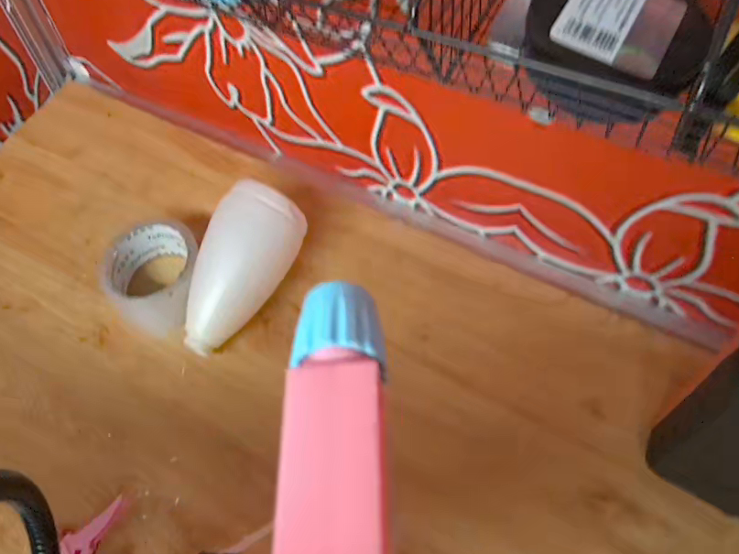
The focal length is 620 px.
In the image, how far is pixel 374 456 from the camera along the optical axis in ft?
0.294

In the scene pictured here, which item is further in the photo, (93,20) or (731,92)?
(93,20)

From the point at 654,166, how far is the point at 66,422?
0.520m

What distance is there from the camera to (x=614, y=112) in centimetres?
28.5

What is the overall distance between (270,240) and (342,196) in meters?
0.134

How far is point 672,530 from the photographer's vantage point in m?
0.451

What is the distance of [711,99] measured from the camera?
26.7cm

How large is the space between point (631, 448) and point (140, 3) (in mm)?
613

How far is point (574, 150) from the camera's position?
1.656 ft

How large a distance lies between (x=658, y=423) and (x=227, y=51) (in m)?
0.501

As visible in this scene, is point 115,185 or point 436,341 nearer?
point 436,341

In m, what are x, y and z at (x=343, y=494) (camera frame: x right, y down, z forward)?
(-0.004, 0.029, 0.087)

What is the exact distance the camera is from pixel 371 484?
87 millimetres

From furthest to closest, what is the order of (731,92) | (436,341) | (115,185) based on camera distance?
(115,185), (436,341), (731,92)

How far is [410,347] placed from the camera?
0.545 meters

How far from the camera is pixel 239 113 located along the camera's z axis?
0.691 m

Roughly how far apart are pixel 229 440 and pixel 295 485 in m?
0.443

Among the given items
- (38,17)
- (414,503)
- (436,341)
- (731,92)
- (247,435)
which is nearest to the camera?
(731,92)

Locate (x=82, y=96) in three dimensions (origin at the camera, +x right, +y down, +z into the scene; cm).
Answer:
(-36.2, -20.8, 75.8)

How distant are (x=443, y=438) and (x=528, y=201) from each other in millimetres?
210

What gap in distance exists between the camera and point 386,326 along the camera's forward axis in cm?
55.7

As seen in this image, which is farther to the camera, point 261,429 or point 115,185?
point 115,185

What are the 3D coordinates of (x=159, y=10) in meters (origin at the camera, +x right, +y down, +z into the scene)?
(-0.220, -0.254, 0.638)
